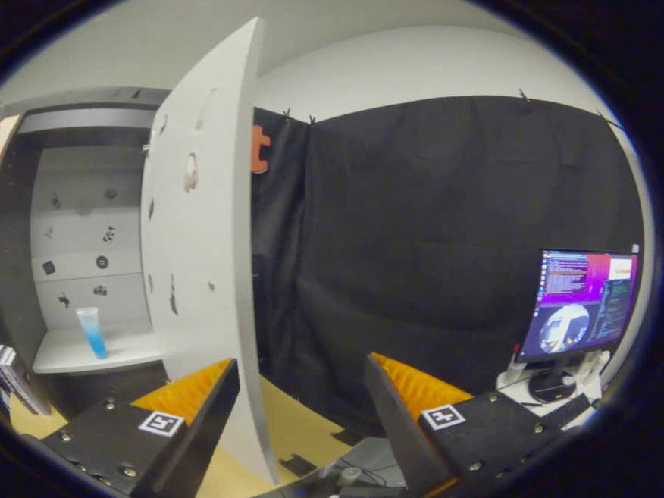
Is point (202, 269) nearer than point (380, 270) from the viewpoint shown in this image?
Yes

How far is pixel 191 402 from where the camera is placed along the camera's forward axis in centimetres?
7.3

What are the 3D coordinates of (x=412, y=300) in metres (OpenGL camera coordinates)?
(0.265, -0.186, -0.762)

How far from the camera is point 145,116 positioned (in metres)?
0.415

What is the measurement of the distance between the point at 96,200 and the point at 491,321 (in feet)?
4.004

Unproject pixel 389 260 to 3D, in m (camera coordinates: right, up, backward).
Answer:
(0.196, -0.042, -0.820)

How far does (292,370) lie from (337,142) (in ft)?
4.189

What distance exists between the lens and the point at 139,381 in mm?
441

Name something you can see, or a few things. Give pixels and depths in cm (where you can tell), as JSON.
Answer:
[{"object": "light wooden desk", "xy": [296, 427], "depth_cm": 48.8}, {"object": "black cloth wall", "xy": [456, 232], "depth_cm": 67.1}, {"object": "lit monitor", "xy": [581, 303]}]

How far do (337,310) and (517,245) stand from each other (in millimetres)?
698

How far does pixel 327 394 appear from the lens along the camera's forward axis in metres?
0.985

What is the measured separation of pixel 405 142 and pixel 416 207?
0.268 meters

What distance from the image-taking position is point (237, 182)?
5.52 inches

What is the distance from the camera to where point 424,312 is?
2.409ft

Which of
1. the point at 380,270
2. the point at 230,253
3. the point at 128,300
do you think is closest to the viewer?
the point at 230,253

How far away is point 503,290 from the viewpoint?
57.7 cm

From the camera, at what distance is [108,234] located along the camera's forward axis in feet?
1.639

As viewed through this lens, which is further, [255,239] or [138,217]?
[255,239]
